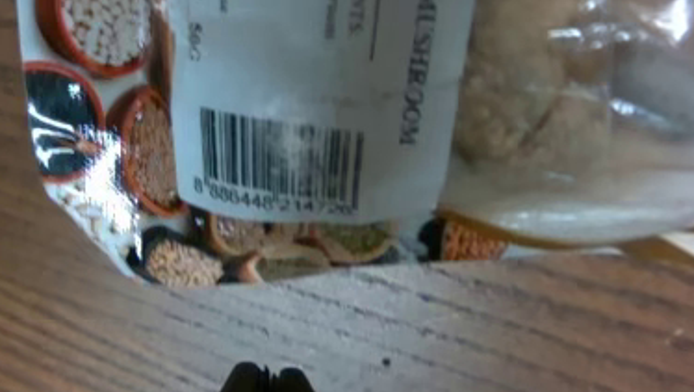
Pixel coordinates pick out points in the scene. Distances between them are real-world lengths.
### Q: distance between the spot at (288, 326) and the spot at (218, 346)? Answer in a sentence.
Taking depth into account, the spot at (288, 326) and the spot at (218, 346) are 0.019 meters apart.

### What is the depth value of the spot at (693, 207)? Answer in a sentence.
The camera is separated from the spot at (693, 207) by 0.109 meters.

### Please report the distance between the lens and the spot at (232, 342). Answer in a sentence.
The distance between the camera and the spot at (232, 342) comes out to 0.137 meters.

